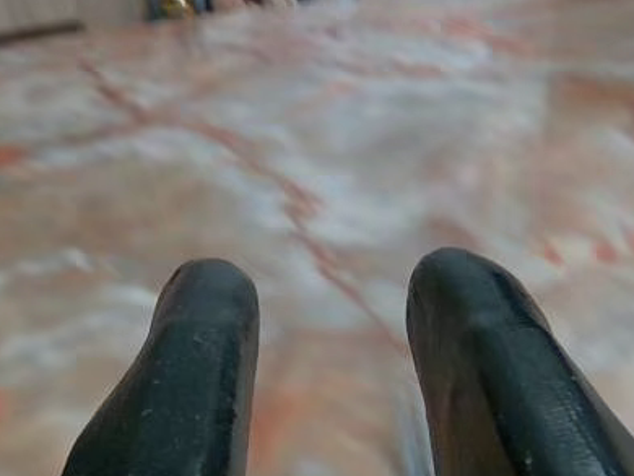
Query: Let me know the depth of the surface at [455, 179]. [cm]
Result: 38.4 centimeters
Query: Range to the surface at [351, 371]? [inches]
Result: 10.3 inches
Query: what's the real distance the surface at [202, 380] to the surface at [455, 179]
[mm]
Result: 334 millimeters
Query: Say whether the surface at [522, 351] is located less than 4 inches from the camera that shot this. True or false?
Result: true
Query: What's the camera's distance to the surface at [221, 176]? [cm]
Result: 42.3 centimeters
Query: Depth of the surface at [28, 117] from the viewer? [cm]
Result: 56.0 centimeters
